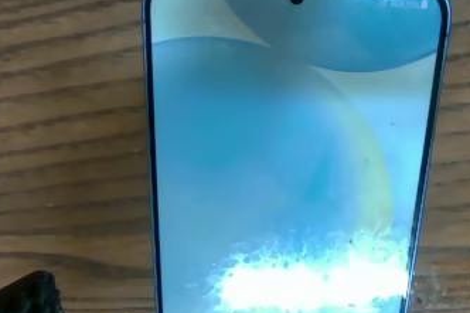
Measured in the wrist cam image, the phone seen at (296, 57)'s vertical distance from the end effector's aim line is 3.8 cm up.
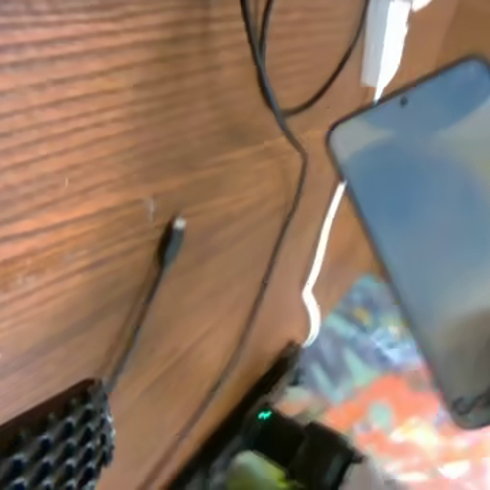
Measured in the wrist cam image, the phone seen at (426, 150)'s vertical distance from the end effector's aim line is 2.6 cm up.
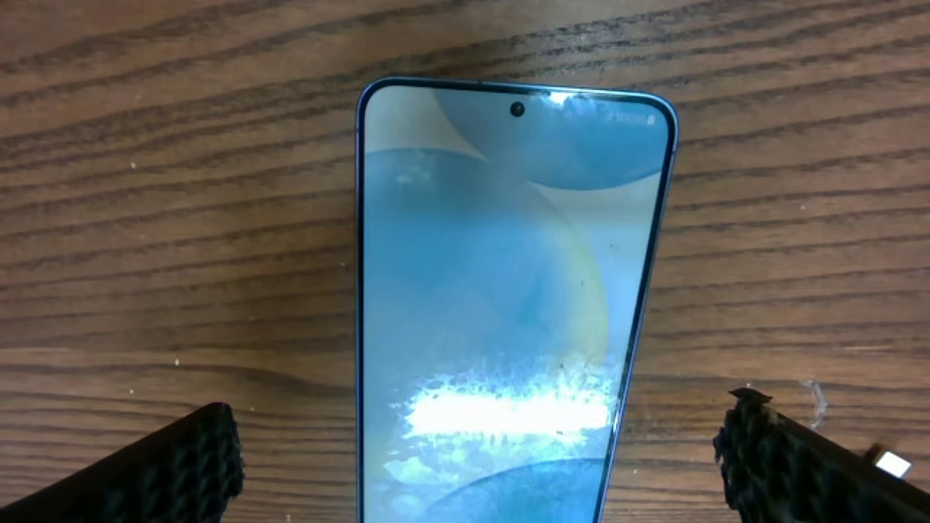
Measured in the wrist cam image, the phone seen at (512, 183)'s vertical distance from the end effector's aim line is 3.9 cm up.
